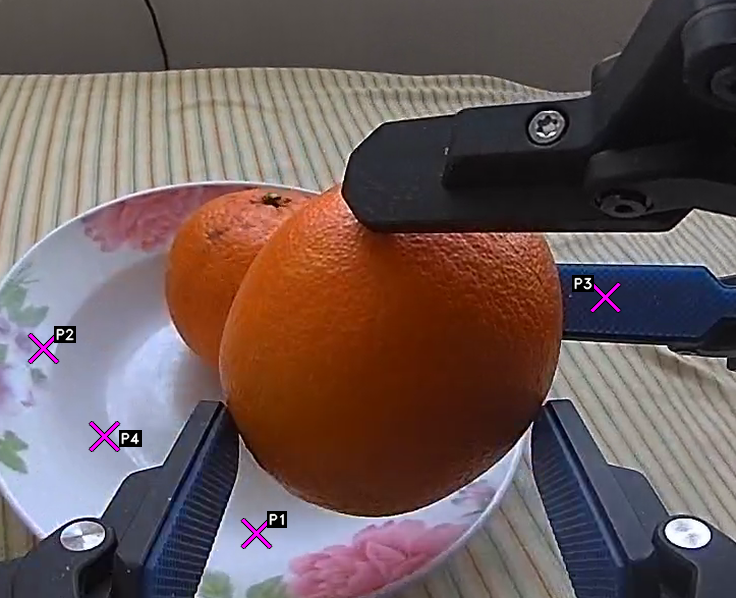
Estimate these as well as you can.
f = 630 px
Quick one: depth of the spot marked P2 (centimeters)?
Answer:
18.1 centimeters
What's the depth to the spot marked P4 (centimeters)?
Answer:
17.8 centimeters
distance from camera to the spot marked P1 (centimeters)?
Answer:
16.5 centimeters
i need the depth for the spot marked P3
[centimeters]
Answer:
13.7 centimeters
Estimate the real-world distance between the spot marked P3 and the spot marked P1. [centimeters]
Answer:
11.2 centimeters
